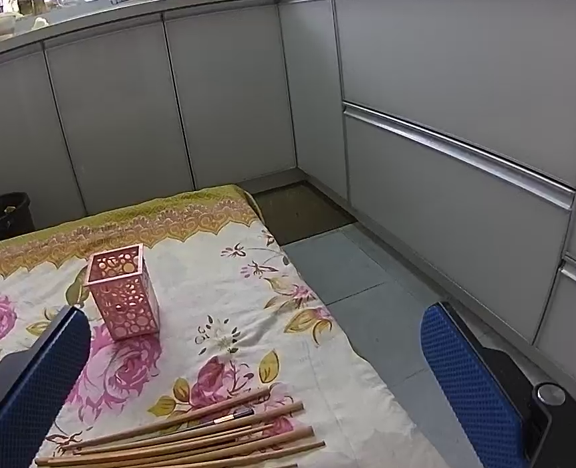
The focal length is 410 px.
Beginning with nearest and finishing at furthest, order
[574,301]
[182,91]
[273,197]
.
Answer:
[574,301], [182,91], [273,197]

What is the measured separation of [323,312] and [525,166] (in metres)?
0.415

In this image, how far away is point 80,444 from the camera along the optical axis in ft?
1.180

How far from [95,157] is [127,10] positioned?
50.2 centimetres

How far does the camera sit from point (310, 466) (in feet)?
1.112

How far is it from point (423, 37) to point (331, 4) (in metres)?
0.374

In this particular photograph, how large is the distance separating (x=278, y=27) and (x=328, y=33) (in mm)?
339

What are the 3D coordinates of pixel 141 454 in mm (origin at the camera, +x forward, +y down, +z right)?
(350, 224, -139)

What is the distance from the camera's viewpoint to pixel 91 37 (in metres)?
1.082

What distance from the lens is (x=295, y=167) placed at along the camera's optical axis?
1.597 meters

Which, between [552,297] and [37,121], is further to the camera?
[37,121]

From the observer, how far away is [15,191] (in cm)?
118.3

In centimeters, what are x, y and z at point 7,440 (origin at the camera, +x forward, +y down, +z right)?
(6.3, 4.5, -5.6)

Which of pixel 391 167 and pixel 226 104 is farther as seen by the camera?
pixel 226 104

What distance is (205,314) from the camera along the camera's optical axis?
0.553 m

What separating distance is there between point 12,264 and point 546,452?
2.797 feet

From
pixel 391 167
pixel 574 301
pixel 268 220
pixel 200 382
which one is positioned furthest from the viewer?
pixel 268 220

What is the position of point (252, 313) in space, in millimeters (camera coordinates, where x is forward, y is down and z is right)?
(547, 107, -47)

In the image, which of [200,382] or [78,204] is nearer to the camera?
[200,382]

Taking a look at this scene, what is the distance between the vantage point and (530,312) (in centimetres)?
67.4

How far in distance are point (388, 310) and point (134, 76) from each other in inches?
40.83

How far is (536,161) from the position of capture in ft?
1.889

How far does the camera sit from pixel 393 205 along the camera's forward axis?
1049 mm
